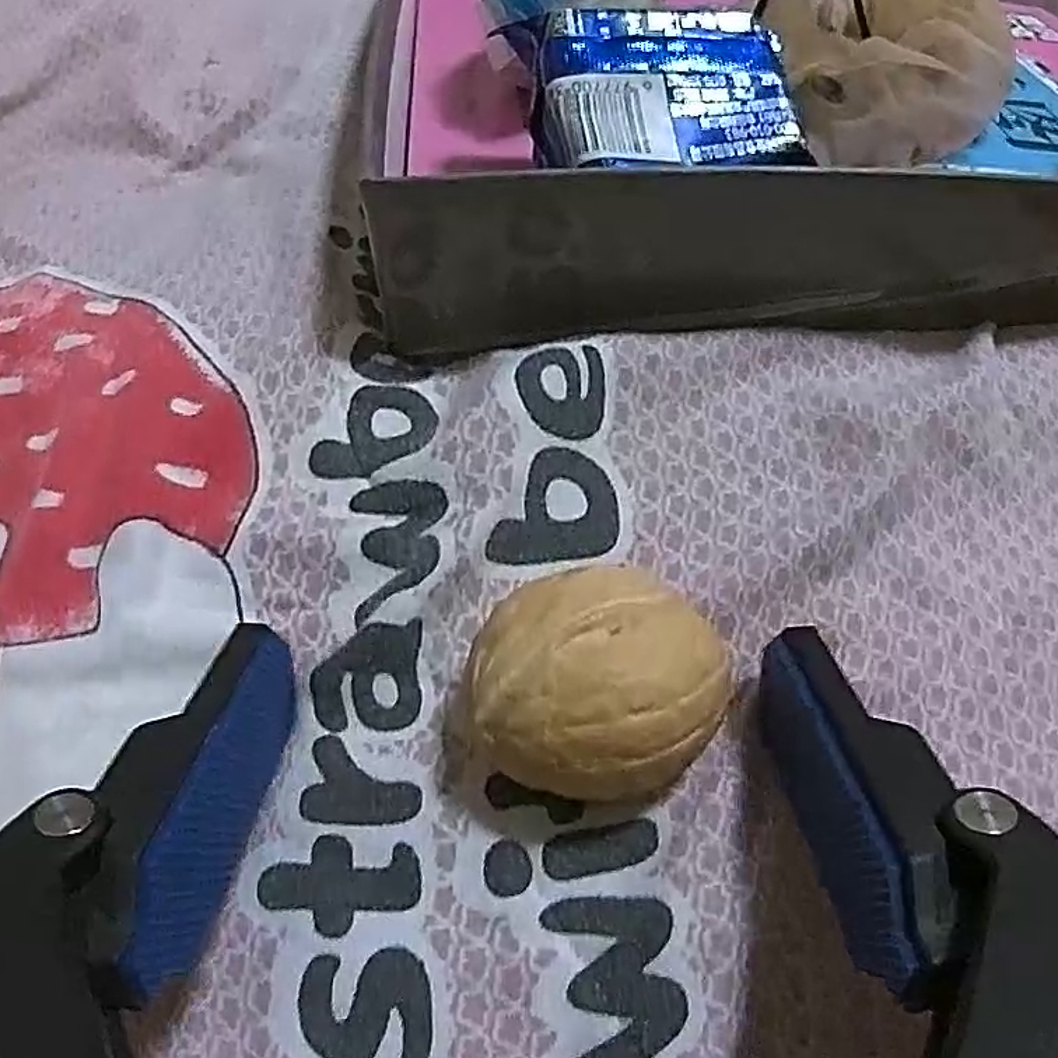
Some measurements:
From the camera's point of view, does the beige ridged walnut need to move closer or farther to get to the blue packet?
farther
To get to the blue packet, does the beige ridged walnut need to travel up or down in the frame?
up
Is a gripper opening of 0.02 metres wide enough to fit around the beige ridged walnut? Answer yes or no.
no
